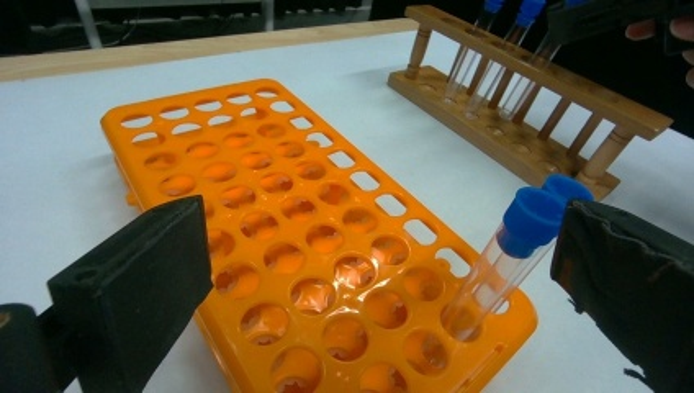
larger camera distance the surface at (171, 256) or the table at (49, 164): The table at (49, 164).
larger camera distance the surface at (221, 22) or the surface at (210, 102): The surface at (221, 22).
larger camera distance the surface at (144, 121) or the surface at (171, 220): The surface at (144, 121).
larger camera distance the surface at (40, 141) or the surface at (576, 262): The surface at (40, 141).
spatial distance the surface at (144, 121) to the table at (49, 164): 70 mm.
